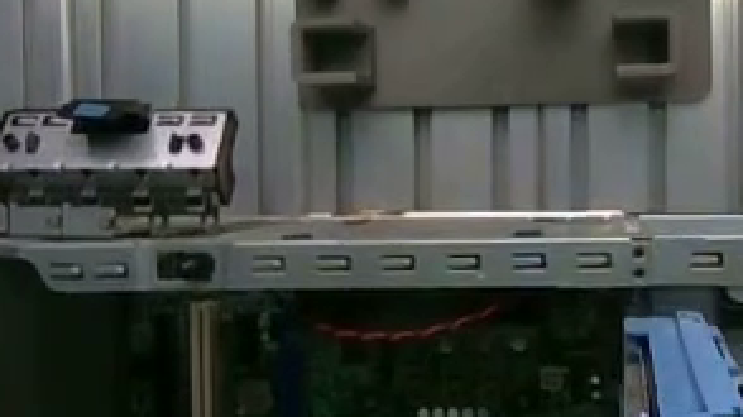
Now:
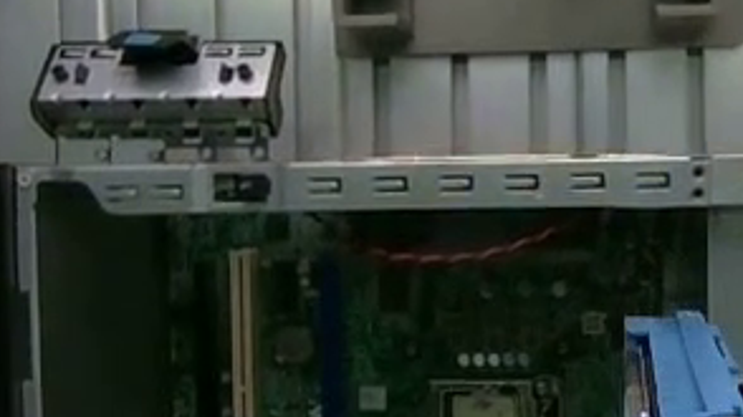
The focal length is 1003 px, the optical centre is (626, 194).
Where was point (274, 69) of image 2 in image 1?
[225, 138]
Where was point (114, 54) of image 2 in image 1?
[66, 122]
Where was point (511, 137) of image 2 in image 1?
[474, 186]
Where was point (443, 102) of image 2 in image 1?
[406, 153]
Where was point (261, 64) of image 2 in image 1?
[212, 133]
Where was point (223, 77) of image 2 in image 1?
[173, 146]
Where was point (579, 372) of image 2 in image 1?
out of view
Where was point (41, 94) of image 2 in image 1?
out of view
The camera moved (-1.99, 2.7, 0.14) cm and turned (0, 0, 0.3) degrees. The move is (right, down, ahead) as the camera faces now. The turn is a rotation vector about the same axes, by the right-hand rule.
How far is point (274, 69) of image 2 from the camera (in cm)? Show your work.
In image 1: (225, 138)
Lens distortion: small
With the camera's turn undone = (225, 138) rotated by (0, 0, -0.3) degrees = (225, 140)
Shift in y = 140 − 69 = 71 px
Pixels from centre = 140 − 194 = -54 px
Depth = (focal length × move down − pixels from centre × move ahead) ÷ shift = (1003 × 2.7 − (-54) × 0.14) ÷ 71 = (2708.1 − (-7.56)) ÷ 71 = 2715.66 ÷ 71 = 38.2 cm
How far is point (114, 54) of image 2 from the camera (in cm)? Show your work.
In image 1: (66, 122)
Lens distortion: small
With the camera's turn undone = (66, 122) rotated by (0, 0, -0.3) degrees = (66, 125)
Shift in y = 125 − 54 = 71 px
Pixels from centre = 125 − 194 = -69 px
Depth = (focal length × move down − pixels from centre × move ahead) ÷ shift = (1003 × 2.7 − (-69) × 0.14) ÷ 71 = (2708.1 − (-9.66)) ÷ 71 = 2717.76 ÷ 71 = 38.3 cm
